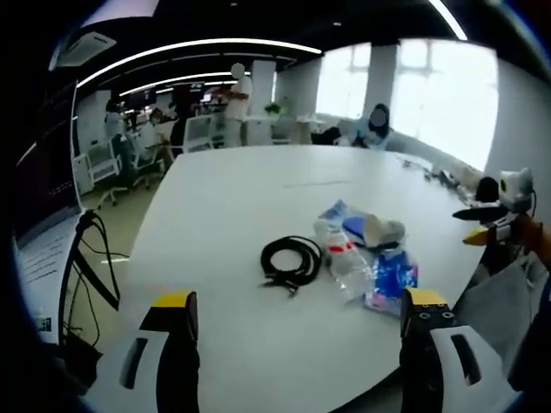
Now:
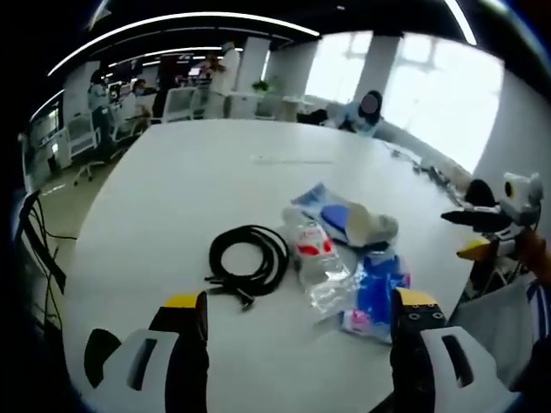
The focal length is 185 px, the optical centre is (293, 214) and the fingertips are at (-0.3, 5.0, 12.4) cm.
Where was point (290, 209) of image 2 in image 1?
[318, 223]
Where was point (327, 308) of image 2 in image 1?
[353, 291]
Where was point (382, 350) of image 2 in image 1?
[395, 322]
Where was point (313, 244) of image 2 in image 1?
[339, 245]
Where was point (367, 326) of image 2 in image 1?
[383, 302]
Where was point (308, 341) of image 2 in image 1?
[339, 316]
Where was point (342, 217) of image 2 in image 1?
[360, 226]
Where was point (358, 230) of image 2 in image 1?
[372, 234]
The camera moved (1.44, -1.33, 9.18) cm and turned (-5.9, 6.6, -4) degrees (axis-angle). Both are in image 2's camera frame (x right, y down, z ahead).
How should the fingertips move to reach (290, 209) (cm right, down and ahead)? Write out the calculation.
Same point in image 1: (318, 223)
Lens distortion: small
Without the rotation = (318, 223) rotated by (5.9, -6.6, 4) degrees = (297, 205)
Parallax in x = 297 - 290 = 7 px, too small to triangulate
Depth by eye ≈ 31.9 cm
Right of the camera = (x - centre x) * depth / focal length = (290 - 293) * 31.9 / 185 = -0.5 cm
Down from the camera = (y - centre y) * depth / focal length = (209 - 214) * 31.9 / 185 = -0.9 cm
Offset = (right, down, depth) - fingertips = (-0.5, -0.9, 31.9) - (-0.3, 5.0, 12.4) = (-0.2, -5.9, 19.5) cm
Would the fingertips close on that exact spot? no
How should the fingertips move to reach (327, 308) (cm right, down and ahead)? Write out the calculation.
Same point in image 1: (353, 291)
Lens distortion: small
Without the rotation = (353, 291) rotated by (5.9, -6.6, 4) degrees = (324, 271)
Parallax in y = 271 - 308 = -37 px
Pixels from centre = 271 - 214 = 57 px
Depth = (focal length * move down - pixels from centre * move ahead) / parallax = (185 * (-1.33) - 57 * 9.18) / (-37) = (-246.05 - 523.26) / (-37) = -769.31 / (-37) = 20.8 cm
Right of the camera ≈ 4.2 cm
Down from the camera ≈ 11.6 cm
Offset = (right, down, depth) - fingertips = (4.2, 11.6, 20.8) - (-0.3, 5.0, 12.4) = (4.5, 6.6, 8.4) cm
Would the fingertips close on that exact spot? no
